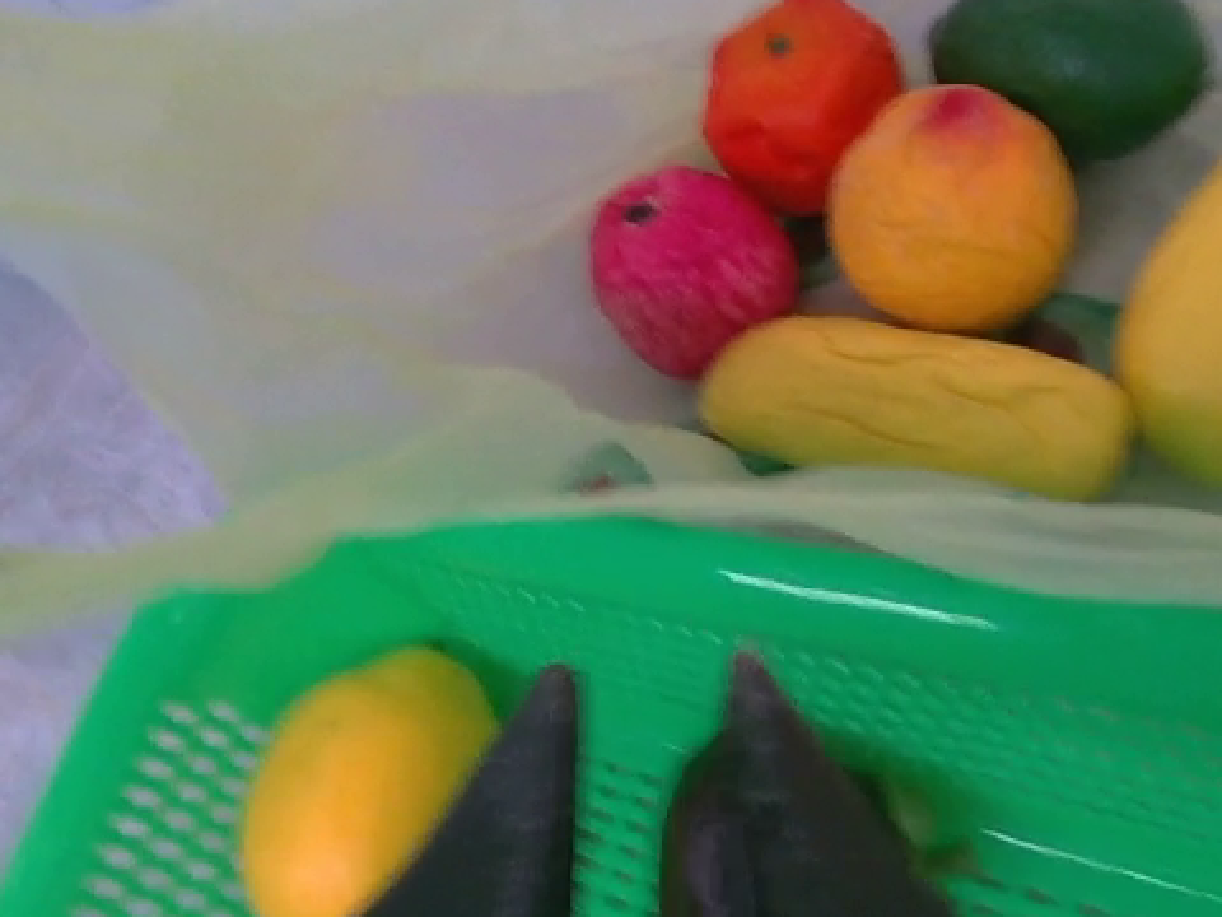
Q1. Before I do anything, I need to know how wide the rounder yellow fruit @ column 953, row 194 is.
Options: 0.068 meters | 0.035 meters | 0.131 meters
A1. 0.068 meters

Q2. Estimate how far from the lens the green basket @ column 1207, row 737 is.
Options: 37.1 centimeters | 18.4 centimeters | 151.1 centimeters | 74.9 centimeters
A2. 18.4 centimeters

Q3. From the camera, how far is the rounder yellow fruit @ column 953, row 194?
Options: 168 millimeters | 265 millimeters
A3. 265 millimeters

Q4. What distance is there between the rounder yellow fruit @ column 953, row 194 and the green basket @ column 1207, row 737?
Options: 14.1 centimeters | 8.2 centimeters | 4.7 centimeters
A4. 14.1 centimeters

